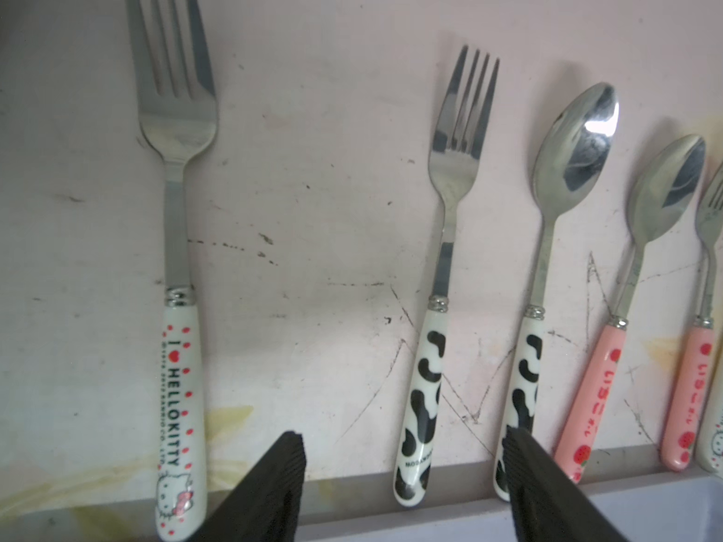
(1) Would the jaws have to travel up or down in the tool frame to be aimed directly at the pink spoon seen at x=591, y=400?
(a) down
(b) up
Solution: a
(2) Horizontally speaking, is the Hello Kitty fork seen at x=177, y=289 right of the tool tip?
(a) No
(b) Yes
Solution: a
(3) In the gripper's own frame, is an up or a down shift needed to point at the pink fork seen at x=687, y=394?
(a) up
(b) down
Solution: b
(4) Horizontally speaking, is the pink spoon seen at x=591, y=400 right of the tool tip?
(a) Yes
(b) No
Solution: a
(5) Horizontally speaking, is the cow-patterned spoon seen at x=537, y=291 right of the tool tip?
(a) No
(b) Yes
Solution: b
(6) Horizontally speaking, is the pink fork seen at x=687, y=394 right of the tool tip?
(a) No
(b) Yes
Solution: b
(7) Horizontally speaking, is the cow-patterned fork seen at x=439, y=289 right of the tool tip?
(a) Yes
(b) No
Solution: a
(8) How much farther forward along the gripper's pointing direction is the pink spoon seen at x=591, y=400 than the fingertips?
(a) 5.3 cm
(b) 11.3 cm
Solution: a
